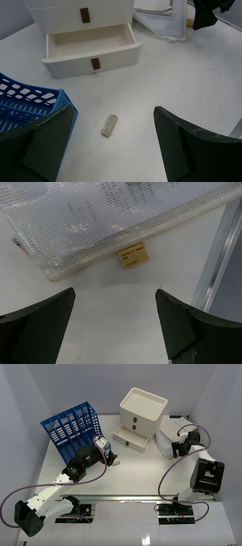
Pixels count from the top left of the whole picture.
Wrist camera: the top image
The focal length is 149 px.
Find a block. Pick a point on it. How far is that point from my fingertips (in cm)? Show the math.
Where the fingertips would meet: pixel (113, 109), depth ≈ 14.9 cm
Block: pixel (109, 125), depth ≈ 36.5 cm
Forward = object depth − fingertip depth = 36.5 − 14.9 = 21.6 cm
Right of the fingertips ≈ -1.6 cm
Down from the fingertips ≈ 6.4 cm
Total distance = √(forward² + right² + down²) = √(21.6² + (-1.6)² + 6.4²) = 22.6 cm
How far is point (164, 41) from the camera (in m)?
0.51
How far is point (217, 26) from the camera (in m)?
0.54
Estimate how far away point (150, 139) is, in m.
0.36
